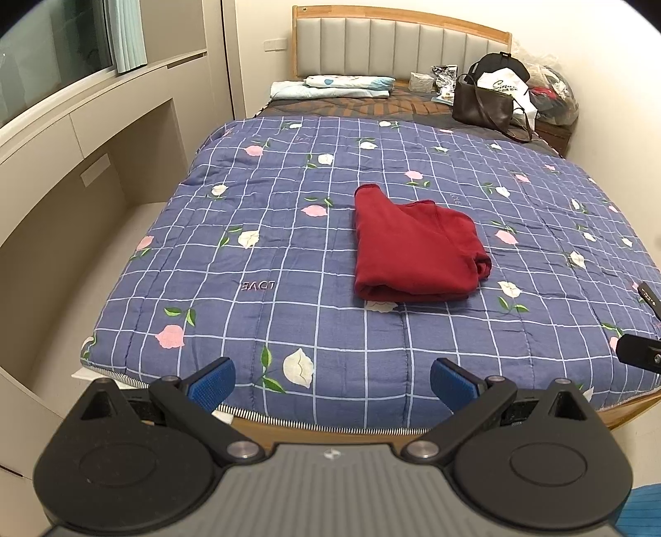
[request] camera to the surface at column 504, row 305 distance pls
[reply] 0.488 m.
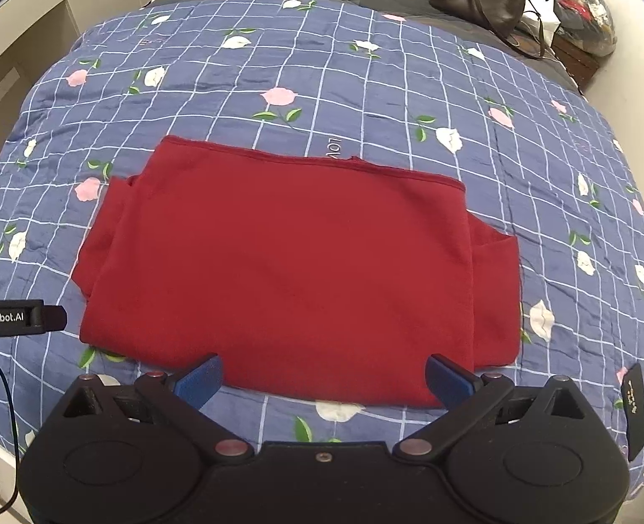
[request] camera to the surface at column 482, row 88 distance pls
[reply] 0.495 m.
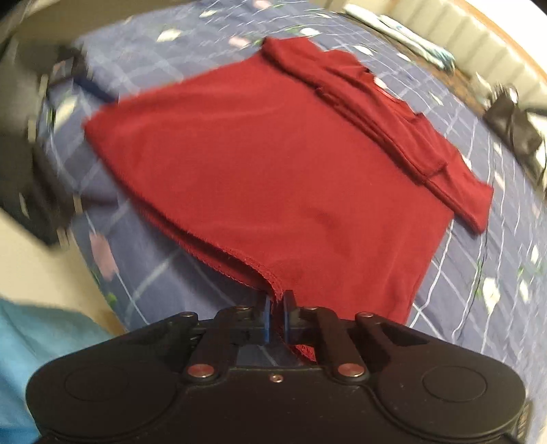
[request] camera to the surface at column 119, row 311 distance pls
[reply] 0.213 m.
